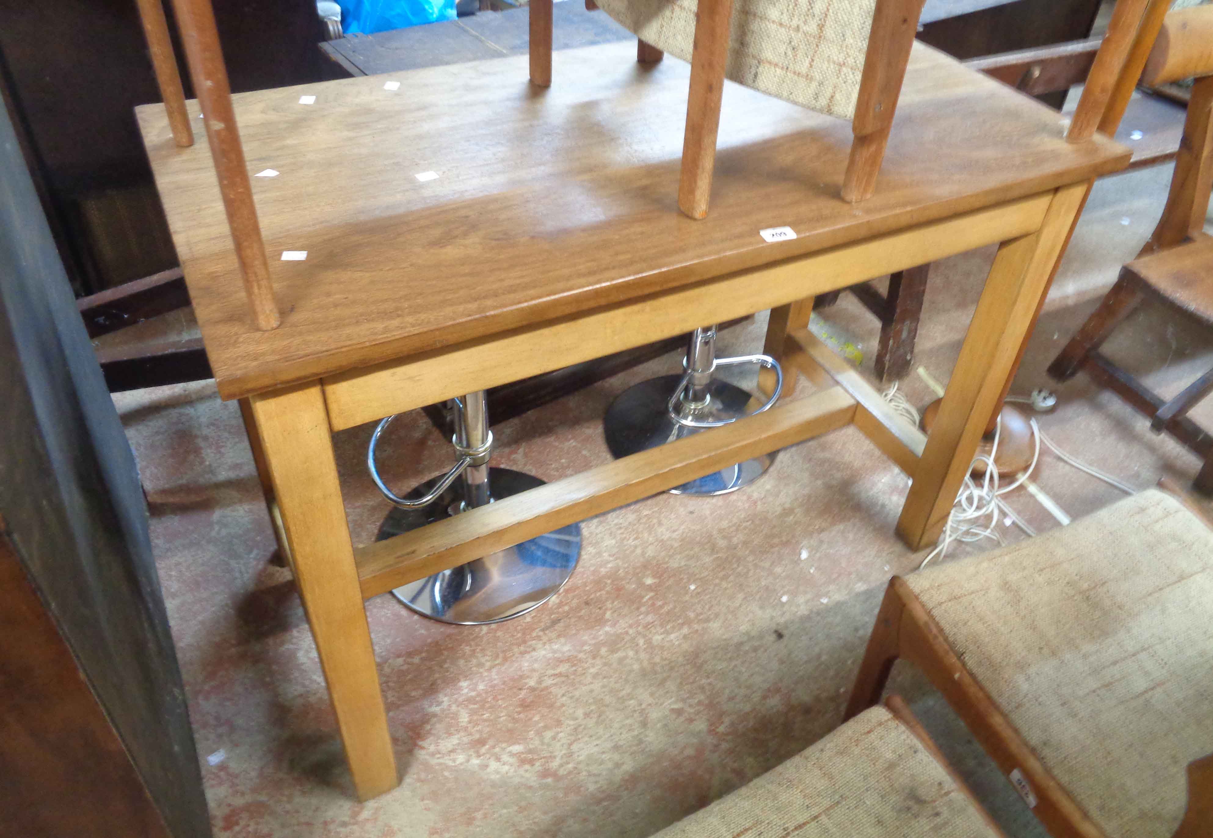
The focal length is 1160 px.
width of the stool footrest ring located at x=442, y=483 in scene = 0.7 ft
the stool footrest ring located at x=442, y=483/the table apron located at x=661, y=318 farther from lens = the stool footrest ring
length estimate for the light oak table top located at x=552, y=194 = 4.0 ft
